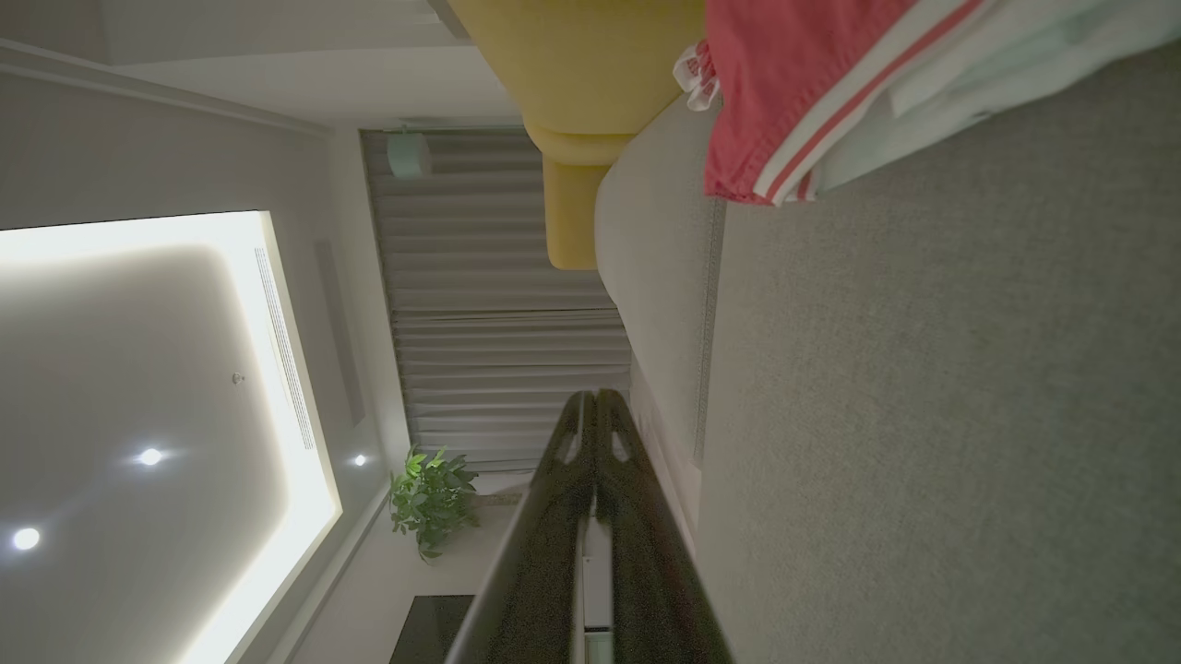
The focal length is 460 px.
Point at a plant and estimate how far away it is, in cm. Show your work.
Position in the image: (432, 490)
Endpoints: (433, 459), (434, 557)
Span in pixels = √((434 − 433)² + (557 − 459)²) = 98 px
True span ≈ 72.8 cm
Distance from the camera = focal length × true span ÷ span in pixels = 460 × 72.8 ÷ 98 = 341.7 cm
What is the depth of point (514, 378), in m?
3.99
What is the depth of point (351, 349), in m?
3.71
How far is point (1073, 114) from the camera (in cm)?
10.4
